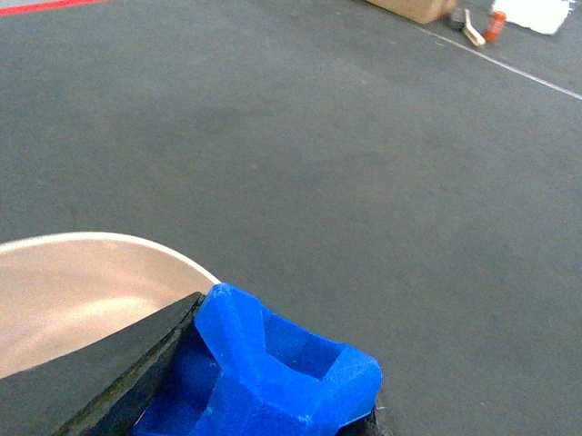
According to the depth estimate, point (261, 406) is 62 millimeters from the camera.
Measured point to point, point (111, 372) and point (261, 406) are 28 millimeters apart.
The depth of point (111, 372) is 66 millimeters.
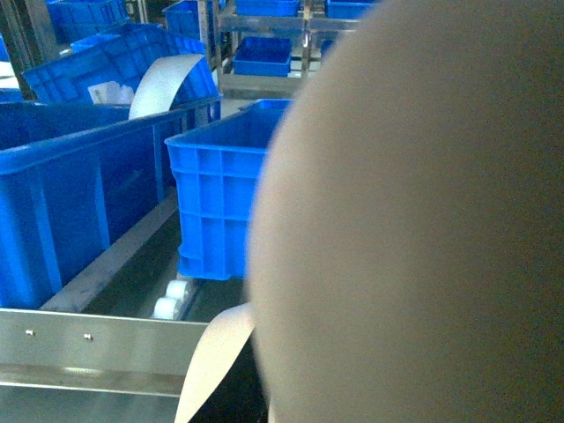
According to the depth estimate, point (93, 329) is 360 millimeters from the camera.
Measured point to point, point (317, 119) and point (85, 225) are 444 millimeters apart.
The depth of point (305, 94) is 65 millimeters.
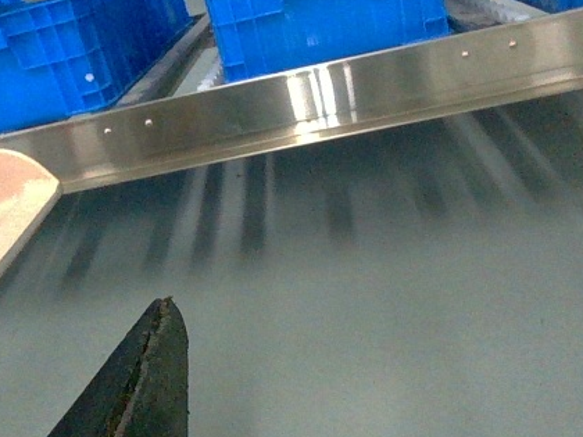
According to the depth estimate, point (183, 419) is 92 millimeters from the camera.
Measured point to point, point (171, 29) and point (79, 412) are 1218 millimeters apart.
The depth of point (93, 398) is 76 millimeters.
